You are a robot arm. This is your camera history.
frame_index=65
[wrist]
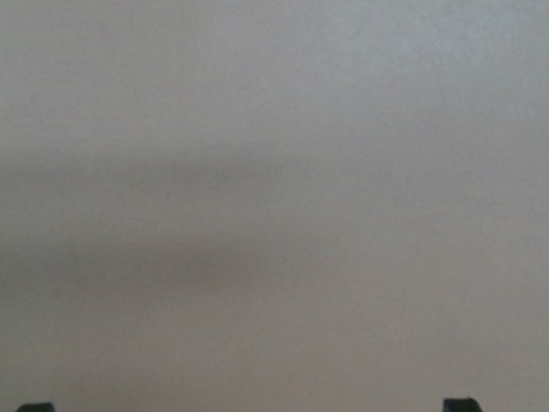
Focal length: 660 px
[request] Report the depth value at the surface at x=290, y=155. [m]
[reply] 0.622 meters
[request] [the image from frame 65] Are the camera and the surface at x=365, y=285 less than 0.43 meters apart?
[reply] No
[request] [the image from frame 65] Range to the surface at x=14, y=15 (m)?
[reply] 0.609 meters
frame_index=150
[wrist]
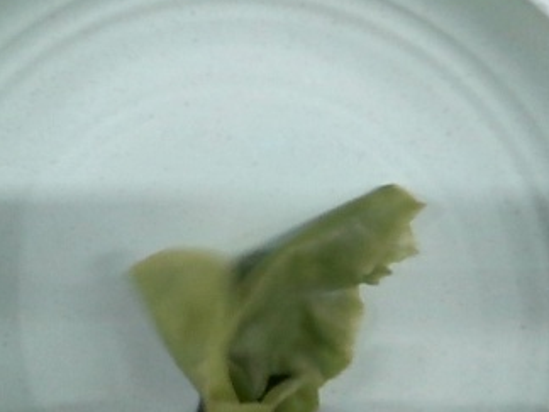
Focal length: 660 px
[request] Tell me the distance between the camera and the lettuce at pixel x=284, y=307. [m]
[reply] 0.143 meters
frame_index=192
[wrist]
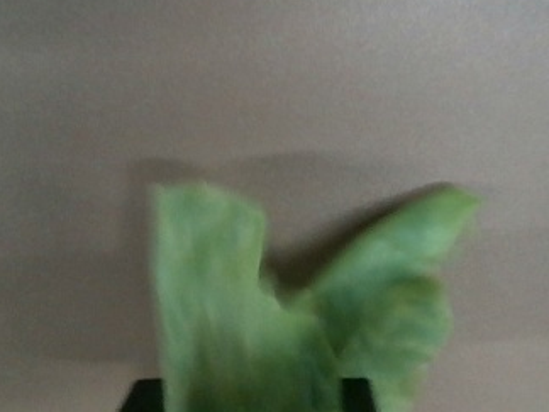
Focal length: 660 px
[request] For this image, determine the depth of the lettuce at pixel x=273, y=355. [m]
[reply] 0.160 meters
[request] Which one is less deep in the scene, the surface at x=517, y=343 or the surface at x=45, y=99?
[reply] The surface at x=45, y=99
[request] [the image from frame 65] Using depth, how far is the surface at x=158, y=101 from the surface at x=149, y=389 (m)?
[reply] 0.289 meters
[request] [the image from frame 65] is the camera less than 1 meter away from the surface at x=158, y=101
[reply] Yes
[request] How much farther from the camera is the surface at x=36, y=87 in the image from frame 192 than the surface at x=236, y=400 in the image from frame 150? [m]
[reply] 0.033 meters
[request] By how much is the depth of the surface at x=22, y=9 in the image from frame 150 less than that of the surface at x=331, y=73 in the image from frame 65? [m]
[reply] 0.474 meters
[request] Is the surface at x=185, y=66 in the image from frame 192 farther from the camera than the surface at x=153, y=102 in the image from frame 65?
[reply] No
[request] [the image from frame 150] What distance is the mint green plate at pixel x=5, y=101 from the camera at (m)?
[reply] 0.140 meters
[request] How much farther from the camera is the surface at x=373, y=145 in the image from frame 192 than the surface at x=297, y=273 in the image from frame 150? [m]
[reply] 0.032 meters
